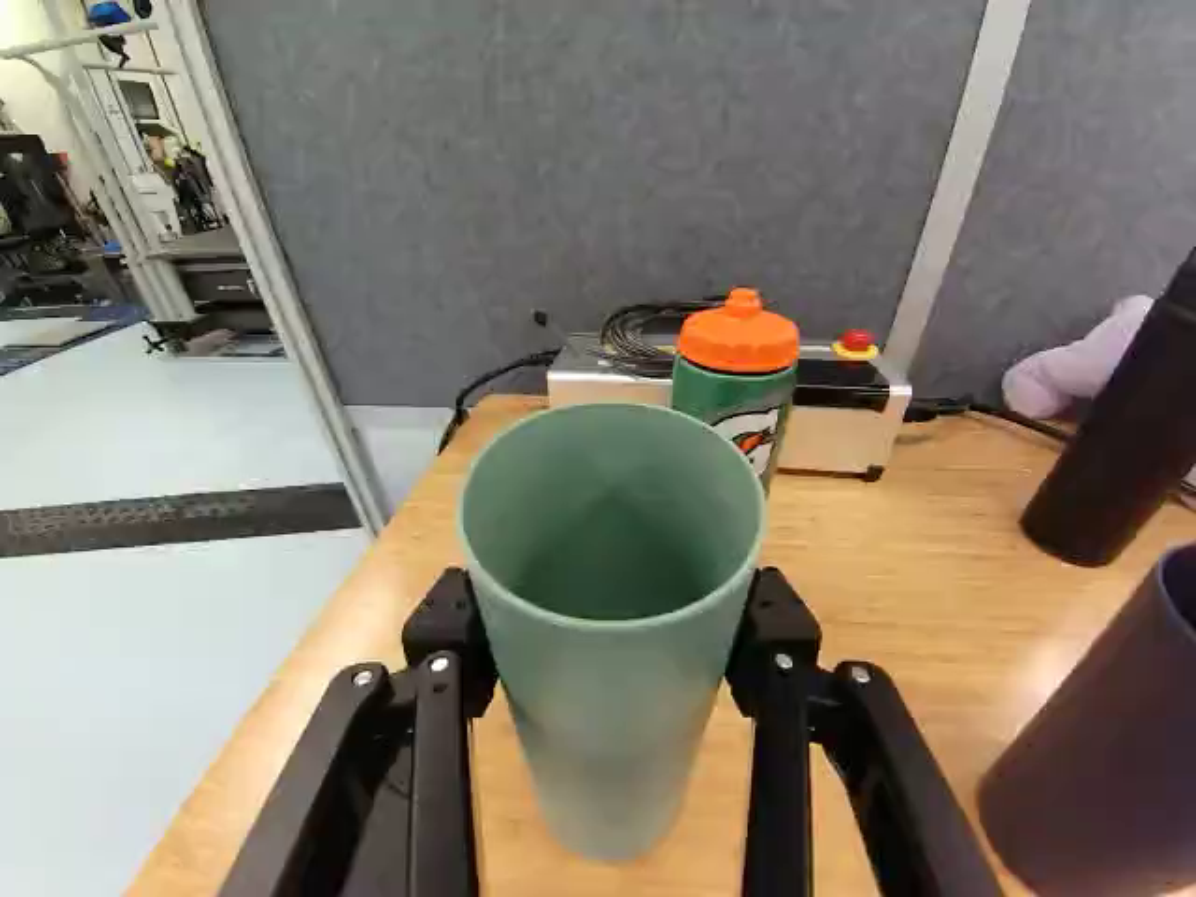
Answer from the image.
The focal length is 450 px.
Prompt: the orange cap, width
Response: Probably around 0.064 metres.

Prompt: Give me the range from the camera to the orange cap.
Response: About 0.239 metres from the camera.

